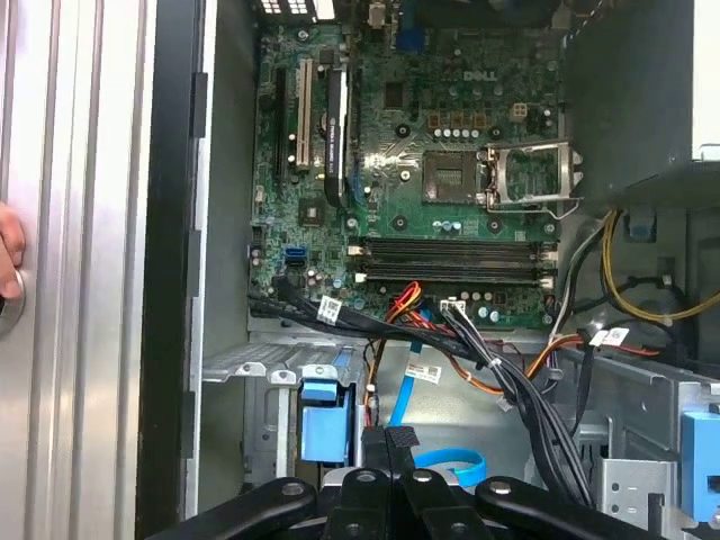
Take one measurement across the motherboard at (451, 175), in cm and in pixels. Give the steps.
Actual span ≈ 24.4 cm
Edge pixels: (255, 165), (561, 181)
Apparent span = √((561 - 255)² + (181 - 165)²) = 306 px
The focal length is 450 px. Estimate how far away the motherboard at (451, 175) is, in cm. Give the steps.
Depth = focal length × actual span / apparent span = 450 × 24.4 / 306 = 35.9 cm
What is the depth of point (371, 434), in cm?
15.9
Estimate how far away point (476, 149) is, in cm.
35.9
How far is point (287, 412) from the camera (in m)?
0.22
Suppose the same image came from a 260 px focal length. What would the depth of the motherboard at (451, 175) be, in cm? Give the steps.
Depth = focal length × actual span / apparent span = 260 × 24.4 / 306 = 20.7 cm
